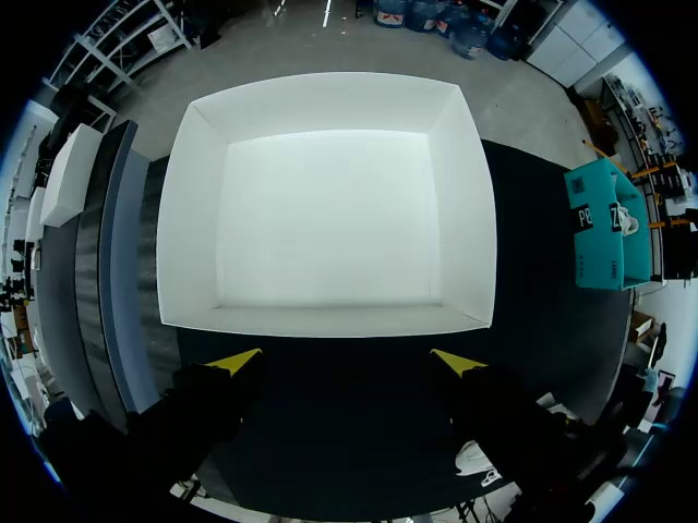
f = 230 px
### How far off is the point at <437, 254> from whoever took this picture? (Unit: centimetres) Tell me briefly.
The point at <437, 254> appears at a camera distance of 34.9 centimetres.

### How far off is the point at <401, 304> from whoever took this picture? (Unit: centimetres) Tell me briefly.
The point at <401, 304> appears at a camera distance of 34.8 centimetres.

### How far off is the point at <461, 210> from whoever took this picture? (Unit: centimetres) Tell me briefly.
The point at <461, 210> appears at a camera distance of 27.0 centimetres.

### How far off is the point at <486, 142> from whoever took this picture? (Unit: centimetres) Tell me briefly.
The point at <486, 142> appears at a camera distance of 35.3 centimetres.

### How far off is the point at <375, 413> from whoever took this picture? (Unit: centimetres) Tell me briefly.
The point at <375, 413> appears at a camera distance of 34.8 centimetres.

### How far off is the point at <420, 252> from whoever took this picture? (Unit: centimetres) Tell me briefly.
The point at <420, 252> appears at a camera distance of 34.8 centimetres.

